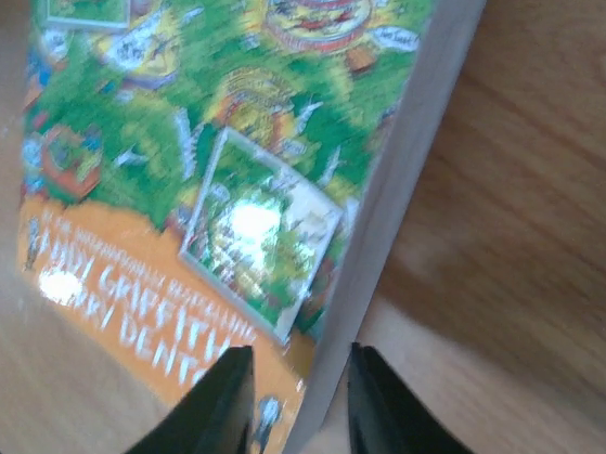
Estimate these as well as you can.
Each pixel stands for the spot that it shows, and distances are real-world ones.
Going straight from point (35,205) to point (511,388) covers 0.161 m.
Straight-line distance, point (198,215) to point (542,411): 0.095 m.
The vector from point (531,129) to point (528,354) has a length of 0.051 m.
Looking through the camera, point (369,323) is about 0.117 m away.
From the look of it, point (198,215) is 0.110 m from the camera.
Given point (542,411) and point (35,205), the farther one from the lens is point (35,205).
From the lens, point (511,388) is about 0.102 m away.
